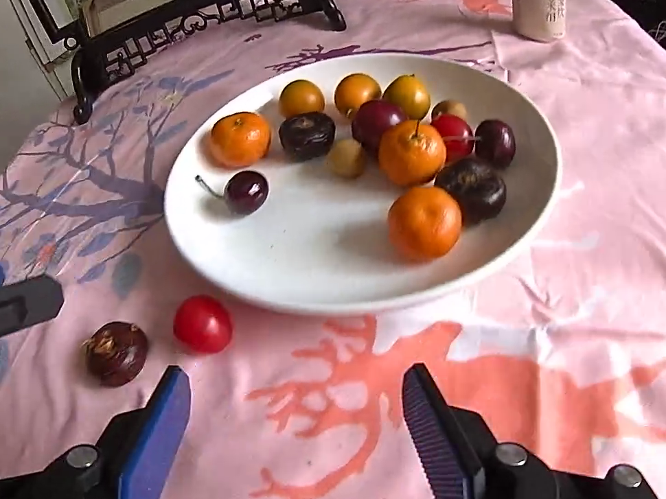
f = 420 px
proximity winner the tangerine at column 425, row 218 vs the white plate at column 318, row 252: The tangerine.
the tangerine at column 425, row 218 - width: 3.8 cm.
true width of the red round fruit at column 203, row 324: 3.1 cm.
